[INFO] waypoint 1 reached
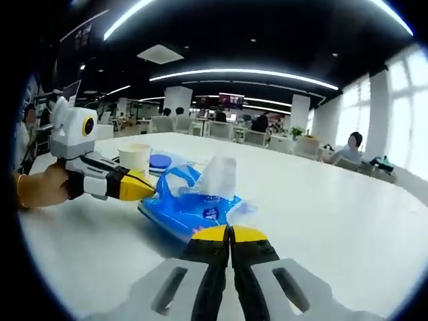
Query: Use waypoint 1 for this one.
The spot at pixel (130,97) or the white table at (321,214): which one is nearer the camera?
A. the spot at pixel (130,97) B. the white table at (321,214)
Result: B. the white table at (321,214)
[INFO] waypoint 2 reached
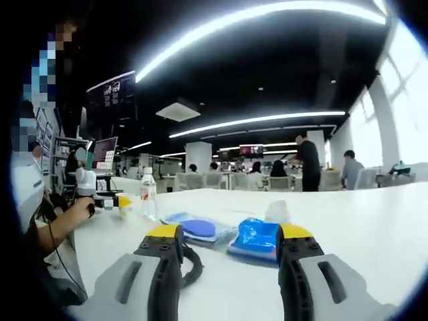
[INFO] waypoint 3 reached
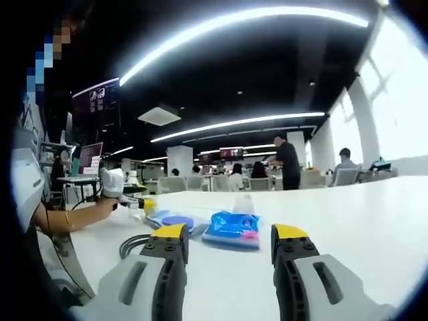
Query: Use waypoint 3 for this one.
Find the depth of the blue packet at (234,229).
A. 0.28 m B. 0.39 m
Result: A. 0.28 m
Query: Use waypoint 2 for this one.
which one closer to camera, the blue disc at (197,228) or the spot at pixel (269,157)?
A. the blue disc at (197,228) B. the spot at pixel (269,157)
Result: A. the blue disc at (197,228)
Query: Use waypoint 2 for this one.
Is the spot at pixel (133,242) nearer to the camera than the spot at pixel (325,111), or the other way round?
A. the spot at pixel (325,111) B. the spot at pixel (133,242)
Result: B. the spot at pixel (133,242)
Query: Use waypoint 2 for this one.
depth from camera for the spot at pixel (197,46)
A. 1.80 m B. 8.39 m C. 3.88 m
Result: A. 1.80 m
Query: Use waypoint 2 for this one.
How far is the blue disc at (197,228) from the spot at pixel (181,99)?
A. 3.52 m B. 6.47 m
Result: A. 3.52 m
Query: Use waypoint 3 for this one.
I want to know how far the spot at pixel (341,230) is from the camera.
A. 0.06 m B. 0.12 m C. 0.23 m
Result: C. 0.23 m
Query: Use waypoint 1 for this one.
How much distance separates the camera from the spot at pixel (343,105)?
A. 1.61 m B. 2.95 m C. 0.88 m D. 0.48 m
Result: B. 2.95 m
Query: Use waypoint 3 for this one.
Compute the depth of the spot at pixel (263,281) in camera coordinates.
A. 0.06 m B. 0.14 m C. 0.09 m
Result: B. 0.14 m
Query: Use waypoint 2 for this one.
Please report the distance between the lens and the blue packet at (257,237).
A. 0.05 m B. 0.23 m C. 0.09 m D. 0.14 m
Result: B. 0.23 m
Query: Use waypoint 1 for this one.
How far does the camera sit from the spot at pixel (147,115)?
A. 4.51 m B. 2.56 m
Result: A. 4.51 m
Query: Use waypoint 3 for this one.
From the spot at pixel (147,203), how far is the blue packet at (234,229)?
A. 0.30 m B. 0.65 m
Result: A. 0.30 m
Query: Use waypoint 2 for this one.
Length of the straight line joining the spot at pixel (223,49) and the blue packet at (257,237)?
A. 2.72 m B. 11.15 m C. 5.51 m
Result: A. 2.72 m
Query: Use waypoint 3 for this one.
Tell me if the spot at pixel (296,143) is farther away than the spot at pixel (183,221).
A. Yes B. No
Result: A. Yes
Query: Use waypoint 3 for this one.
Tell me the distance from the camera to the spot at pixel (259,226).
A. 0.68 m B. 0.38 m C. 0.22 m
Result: B. 0.38 m
